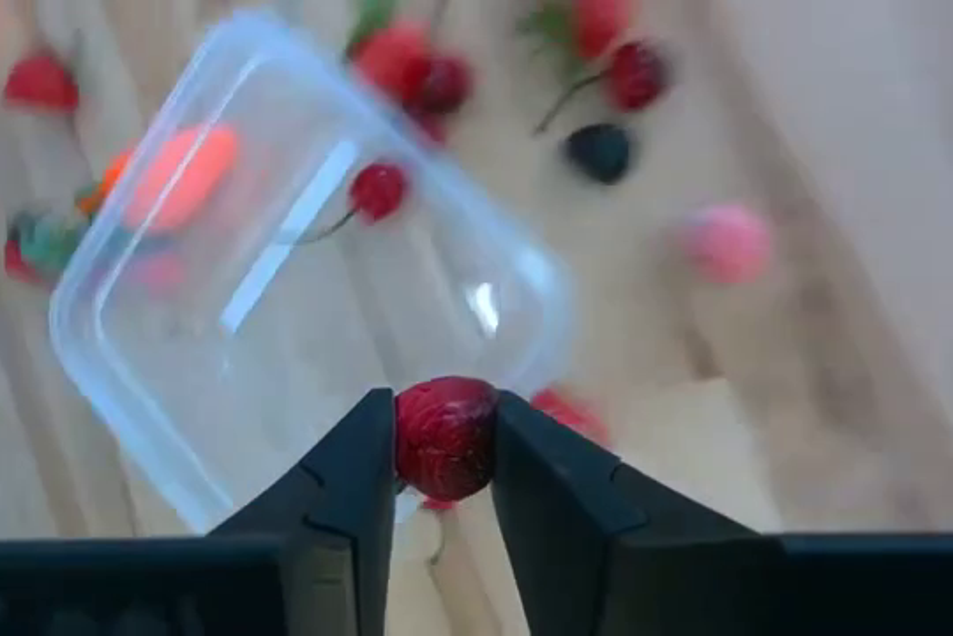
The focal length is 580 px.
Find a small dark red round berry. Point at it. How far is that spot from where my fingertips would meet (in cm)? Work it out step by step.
Where the fingertips would meet: at (456, 417), depth ≈ 10.9 cm
Small dark red round berry: at (447, 435), depth ≈ 9.1 cm
Ahead = object depth - fingertip depth = 9.1 - 10.9 = -1.8 cm
Right of the fingertips ≈ -0.3 cm
Down from the fingertips ≈ 0.0 cm
Total distance = √(ahead² + right² + down²) = √((-1.8)² + (-0.3)² + 0.0²) = 1.8 cm
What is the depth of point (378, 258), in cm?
26.4
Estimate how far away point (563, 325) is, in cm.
23.6
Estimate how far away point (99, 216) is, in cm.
30.0
